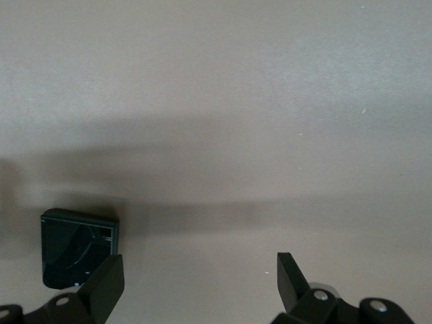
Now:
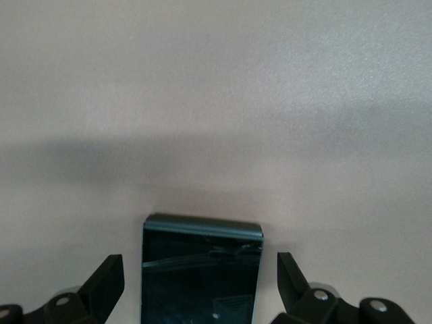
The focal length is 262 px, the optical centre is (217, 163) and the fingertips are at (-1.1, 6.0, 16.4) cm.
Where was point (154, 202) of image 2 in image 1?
[54, 199]
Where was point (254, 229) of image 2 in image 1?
[110, 221]
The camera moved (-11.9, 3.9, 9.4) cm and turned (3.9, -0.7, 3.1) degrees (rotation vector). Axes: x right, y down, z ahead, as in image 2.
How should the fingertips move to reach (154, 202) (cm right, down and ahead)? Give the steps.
Match in image 1: (54, 199)
Lens distortion: small
Without the rotation = (54, 199) rotated by (-3.9, 0.7, -3.1) degrees = (59, 226)
Parallax in x = 59 - 154 = -95 px
Pixels from centre = 59 - 217 = -158 px
Depth = (focal length × move right - pixels from centre × move ahead) / parallax = (262 × (-11.9) - (-158) × 9.4) / (-95) = (-3117.8 - (-1485.2)) / (-95) = -1632.6 / (-95) = 17.2 cm
Right of the camera = (x - centre x) × depth / focal length = (154 - 217) × 17.2 / 262 = -4.1 cm
Down from the camera = (y - centre y) × depth / focal length = (202 - 163) × 17.2 / 262 = 2.6 cm
Offset = (right, down, depth) - fingertips = (-4.1, 2.6, 17.2) - (-1.1, 6.0, 16.4) = (-3.0, -3.4, 0.8) cm
Between the fingers? no
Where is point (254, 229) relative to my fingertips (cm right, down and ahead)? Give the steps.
Match in image 1: (110, 221)
Lens distortion: small
Without the rotation = (110, 221) rotated by (-3.9, 0.7, -3.1) degrees = (116, 245)
Parallax in x = 116 - 254 = -138 px
Pixels from centre = 116 - 217 = -101 px
Depth = (focal length × move right - pixels from centre × move ahead) / parallax = (262 × (-11.9) - (-101) × 9.4) / (-138) = (-3117.8 - (-949.4)) / (-138) = -2168.4 / (-138) = 15.7 cm
Right of the camera = (x - centre x) × depth / focal length = (254 - 217) × 15.7 / 262 = 2.2 cm
Down from the camera = (y - centre y) × depth / focal length = (229 - 163) × 15.7 / 262 = 4.0 cm
Offset = (right, down, depth) - fingertips = (2.2, 4.0, 15.7) - (-1.1, 6.0, 16.4) = (3.3, -2.0, -0.7) cm
Between the fingers? no
